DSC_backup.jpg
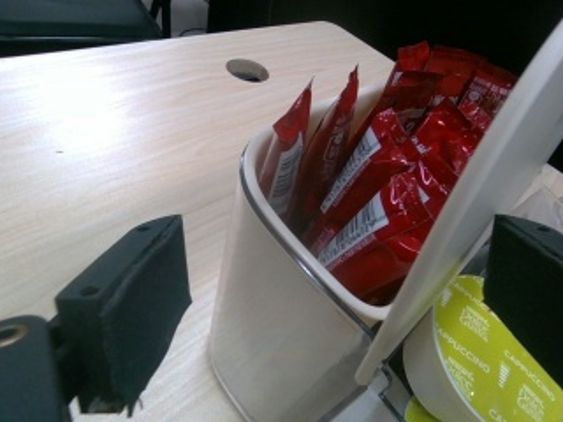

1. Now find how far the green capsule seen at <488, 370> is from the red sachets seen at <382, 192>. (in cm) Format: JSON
{"result_cm": 6.4}
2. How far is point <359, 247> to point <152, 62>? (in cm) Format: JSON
{"result_cm": 35.7}
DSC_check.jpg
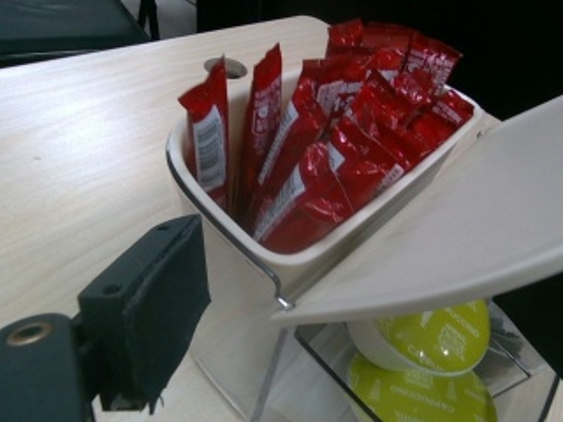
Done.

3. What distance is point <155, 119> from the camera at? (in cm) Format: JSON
{"result_cm": 35.9}
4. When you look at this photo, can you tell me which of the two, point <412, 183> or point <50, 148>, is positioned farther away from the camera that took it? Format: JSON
{"result": "point <50, 148>"}
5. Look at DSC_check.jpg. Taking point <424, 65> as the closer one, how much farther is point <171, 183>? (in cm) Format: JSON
{"result_cm": 11.7}
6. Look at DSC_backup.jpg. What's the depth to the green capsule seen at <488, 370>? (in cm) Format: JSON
{"result_cm": 11.4}
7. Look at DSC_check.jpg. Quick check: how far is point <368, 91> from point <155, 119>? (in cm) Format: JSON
{"result_cm": 25.0}
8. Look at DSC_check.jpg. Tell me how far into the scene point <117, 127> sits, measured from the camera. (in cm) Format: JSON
{"result_cm": 34.2}
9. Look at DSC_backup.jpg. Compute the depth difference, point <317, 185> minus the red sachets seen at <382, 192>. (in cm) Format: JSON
{"result_cm": 3.1}
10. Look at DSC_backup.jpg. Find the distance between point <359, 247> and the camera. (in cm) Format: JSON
{"result_cm": 11.5}
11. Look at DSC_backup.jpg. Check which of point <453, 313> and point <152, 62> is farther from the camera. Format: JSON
{"result": "point <152, 62>"}
